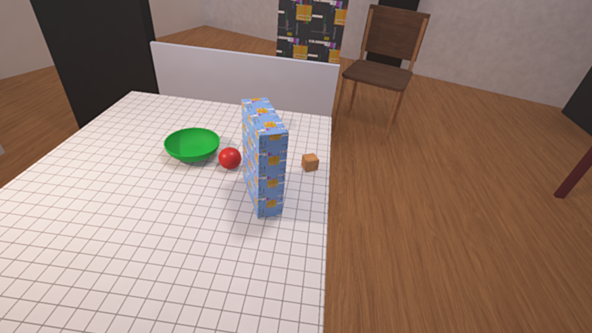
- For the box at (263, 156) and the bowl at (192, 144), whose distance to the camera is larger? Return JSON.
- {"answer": "bowl"}
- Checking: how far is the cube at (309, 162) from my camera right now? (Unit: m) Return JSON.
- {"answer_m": 0.85}
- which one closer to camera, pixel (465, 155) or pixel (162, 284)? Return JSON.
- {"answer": "pixel (162, 284)"}
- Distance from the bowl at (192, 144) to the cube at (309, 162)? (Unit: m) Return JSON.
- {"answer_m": 0.36}
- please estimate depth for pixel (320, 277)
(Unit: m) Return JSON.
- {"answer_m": 0.60}
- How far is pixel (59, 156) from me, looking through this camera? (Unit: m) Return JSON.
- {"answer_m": 0.83}
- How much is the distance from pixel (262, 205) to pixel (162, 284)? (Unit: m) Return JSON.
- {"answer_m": 0.25}
